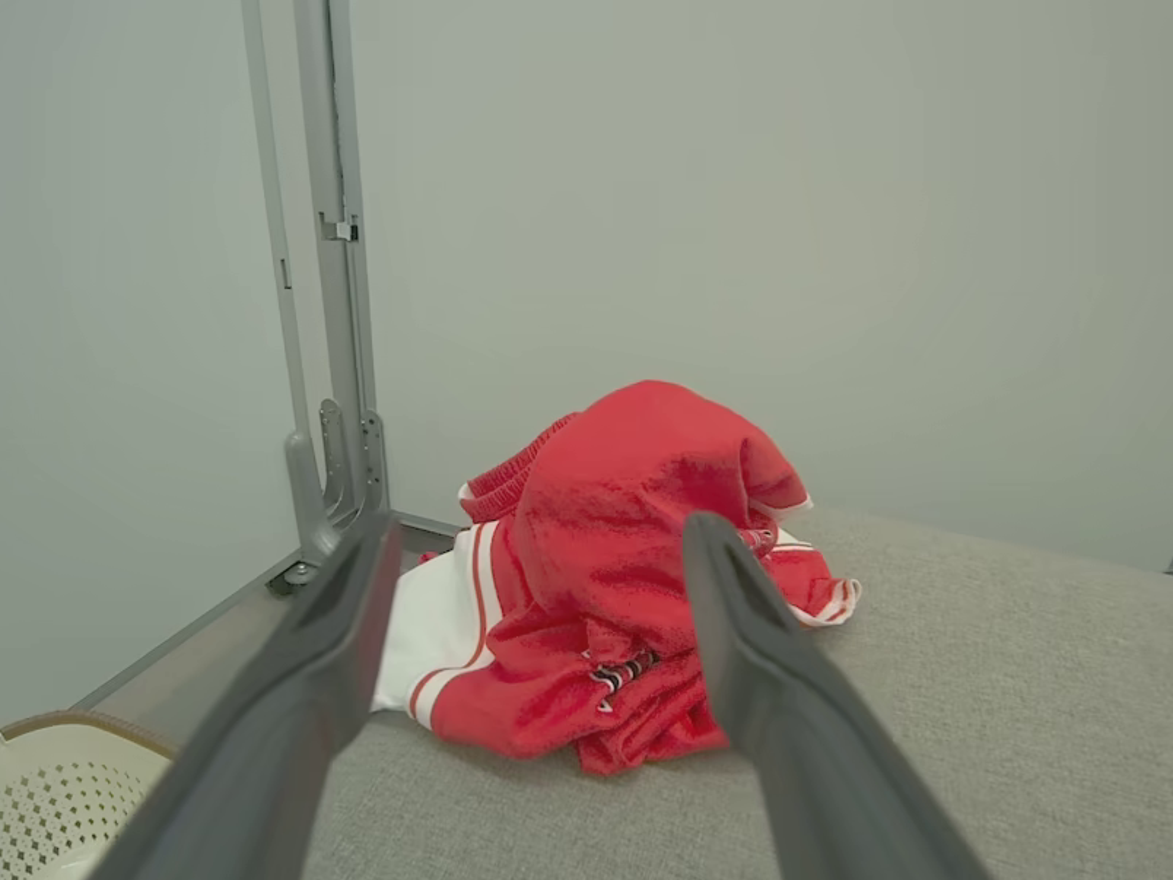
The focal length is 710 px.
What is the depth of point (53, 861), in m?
0.629
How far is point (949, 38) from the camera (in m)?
0.605
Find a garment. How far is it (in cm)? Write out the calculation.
Location: (542, 660)
Opposite edges: (471, 743), (766, 437)
Apparent size = √((766 - 471)² + (743 - 437)²) = 425 px
Physical size ≈ 18.5 cm
Depth = focal length · physical size / apparent size = 710 · 18.5 / 425 = 30.9 cm
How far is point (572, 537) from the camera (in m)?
0.303
